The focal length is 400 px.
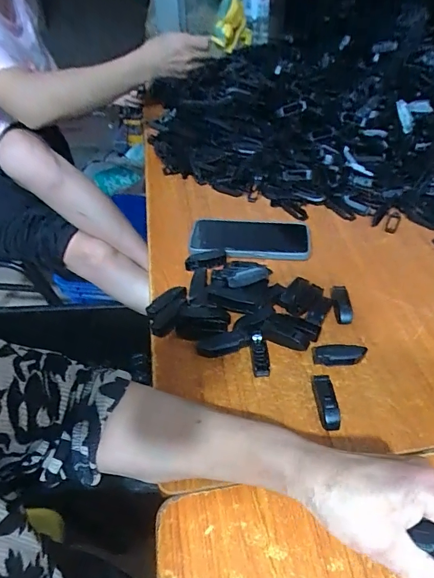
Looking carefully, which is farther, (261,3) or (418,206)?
(261,3)

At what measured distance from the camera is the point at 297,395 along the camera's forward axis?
14.91 inches

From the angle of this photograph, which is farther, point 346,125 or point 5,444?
point 346,125

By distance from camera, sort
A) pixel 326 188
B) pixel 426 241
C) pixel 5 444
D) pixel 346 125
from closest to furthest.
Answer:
pixel 5 444
pixel 426 241
pixel 326 188
pixel 346 125

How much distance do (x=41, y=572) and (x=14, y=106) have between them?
66.5 cm

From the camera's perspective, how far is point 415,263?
20.93 inches

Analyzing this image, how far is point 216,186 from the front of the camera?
2.237 ft

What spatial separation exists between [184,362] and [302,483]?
19.4 cm

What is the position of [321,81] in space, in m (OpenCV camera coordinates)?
(0.186, -0.356, 0.731)

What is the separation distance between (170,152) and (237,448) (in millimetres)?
581

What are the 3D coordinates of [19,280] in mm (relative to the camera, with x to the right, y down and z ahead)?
(-496, -13, 1070)

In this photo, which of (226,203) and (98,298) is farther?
(98,298)

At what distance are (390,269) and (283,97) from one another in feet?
1.23

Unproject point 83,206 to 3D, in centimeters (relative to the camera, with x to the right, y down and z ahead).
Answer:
(-24.7, -15.0, 79.9)

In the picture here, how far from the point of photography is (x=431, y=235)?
0.58 m

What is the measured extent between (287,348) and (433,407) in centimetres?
15.8

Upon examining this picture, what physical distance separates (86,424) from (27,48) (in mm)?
814

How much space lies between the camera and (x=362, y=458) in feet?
0.84

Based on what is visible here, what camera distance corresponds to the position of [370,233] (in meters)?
0.59

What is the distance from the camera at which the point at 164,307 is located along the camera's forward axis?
0.46 m

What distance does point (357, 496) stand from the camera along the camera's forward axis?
0.23 metres

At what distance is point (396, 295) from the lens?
480mm

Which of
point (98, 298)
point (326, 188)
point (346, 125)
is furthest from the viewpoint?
point (98, 298)
